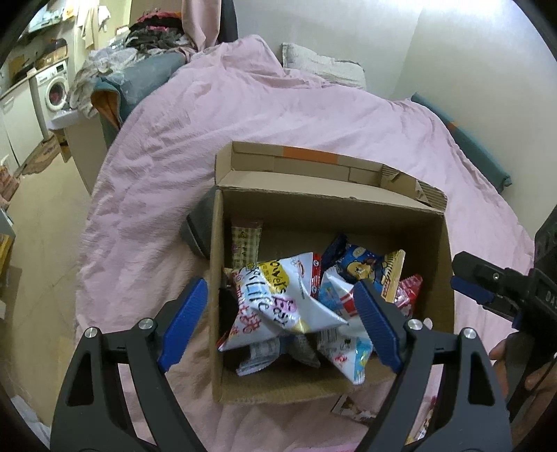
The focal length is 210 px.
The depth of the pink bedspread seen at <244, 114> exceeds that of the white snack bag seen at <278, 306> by 35.9 centimetres.
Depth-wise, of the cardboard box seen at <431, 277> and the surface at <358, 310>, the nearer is the surface at <358, 310>.
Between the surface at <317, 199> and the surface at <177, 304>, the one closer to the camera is the surface at <177, 304>.
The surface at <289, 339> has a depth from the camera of 18.6 centimetres.
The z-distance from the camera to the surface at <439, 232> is 22.8 centimetres.
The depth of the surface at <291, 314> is 15.2 centimetres.
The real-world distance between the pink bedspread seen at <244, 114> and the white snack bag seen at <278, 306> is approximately 51.1 centimetres.
